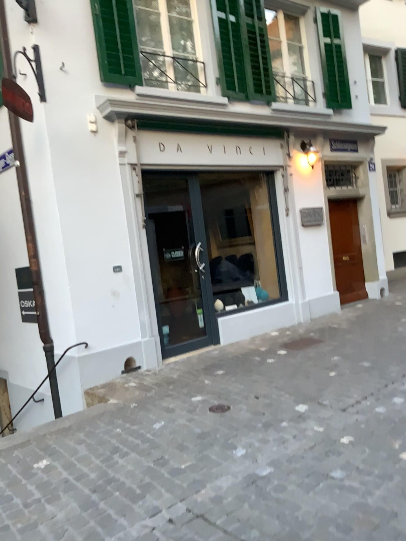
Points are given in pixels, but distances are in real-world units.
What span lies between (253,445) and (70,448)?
136 centimetres

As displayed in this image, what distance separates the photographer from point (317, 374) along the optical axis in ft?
14.5

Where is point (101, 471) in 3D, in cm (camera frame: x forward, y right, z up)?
(297, -66, -136)

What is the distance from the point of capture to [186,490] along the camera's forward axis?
8.71 ft

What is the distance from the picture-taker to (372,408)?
3.46m

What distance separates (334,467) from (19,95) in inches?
157

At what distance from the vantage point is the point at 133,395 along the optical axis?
4402 mm

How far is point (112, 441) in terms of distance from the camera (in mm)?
3389

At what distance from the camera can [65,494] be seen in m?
2.74

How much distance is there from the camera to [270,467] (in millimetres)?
2789

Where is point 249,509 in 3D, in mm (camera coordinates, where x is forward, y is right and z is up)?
(2379, 250, -1290)

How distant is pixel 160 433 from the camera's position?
11.3ft

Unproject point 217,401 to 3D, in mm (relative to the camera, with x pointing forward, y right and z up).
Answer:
(4000, 139, -1214)

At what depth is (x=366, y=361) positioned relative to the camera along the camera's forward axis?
15.0 feet
